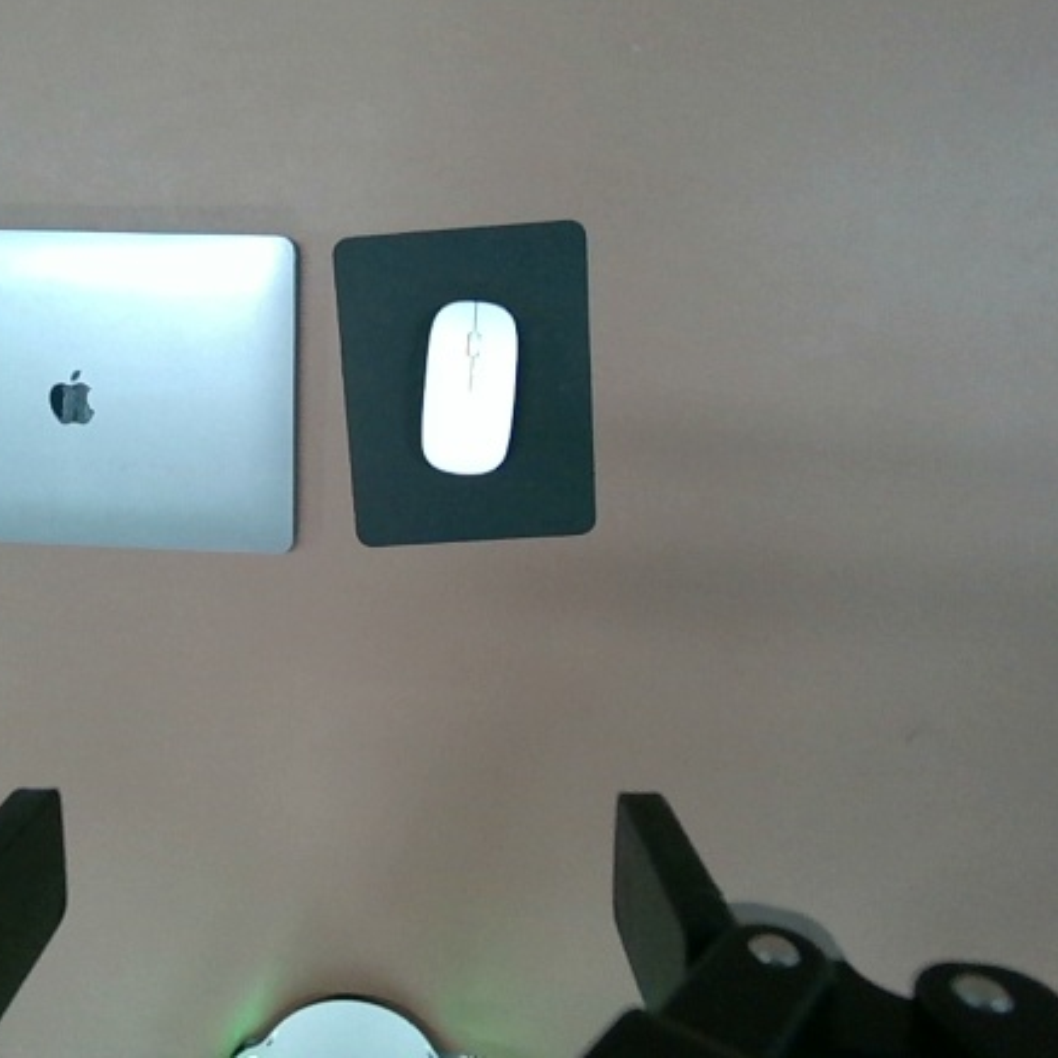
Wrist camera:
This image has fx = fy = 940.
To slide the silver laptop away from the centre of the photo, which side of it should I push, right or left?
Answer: Right
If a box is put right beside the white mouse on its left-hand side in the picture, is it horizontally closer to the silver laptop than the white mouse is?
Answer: Yes
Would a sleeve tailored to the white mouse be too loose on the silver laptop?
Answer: No
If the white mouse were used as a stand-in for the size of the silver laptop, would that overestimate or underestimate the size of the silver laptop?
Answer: Underestimate
